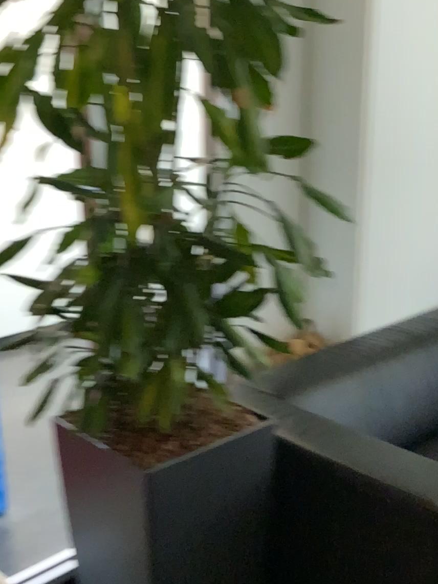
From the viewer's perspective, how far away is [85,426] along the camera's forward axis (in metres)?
2.00

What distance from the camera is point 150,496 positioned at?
181 cm

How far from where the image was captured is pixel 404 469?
6.37 ft

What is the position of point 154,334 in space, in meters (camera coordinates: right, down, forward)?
(-0.13, 0.09, 1.69)

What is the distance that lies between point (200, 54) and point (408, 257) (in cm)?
167

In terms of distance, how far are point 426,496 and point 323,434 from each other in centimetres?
35

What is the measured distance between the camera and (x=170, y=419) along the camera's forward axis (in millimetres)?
1895

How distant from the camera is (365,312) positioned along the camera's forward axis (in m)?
2.87

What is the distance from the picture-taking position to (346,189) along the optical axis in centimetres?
275

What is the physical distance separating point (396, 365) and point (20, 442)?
1.66 metres

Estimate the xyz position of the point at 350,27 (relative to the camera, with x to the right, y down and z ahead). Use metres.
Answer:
(0.42, -0.84, 2.62)

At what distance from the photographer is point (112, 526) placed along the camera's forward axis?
6.43ft

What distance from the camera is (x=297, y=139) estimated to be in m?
1.74

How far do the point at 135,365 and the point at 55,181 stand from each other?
41cm

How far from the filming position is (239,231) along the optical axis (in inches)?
64.3

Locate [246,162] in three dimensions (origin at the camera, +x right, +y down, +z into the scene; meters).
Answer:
(0.06, -0.26, 1.66)
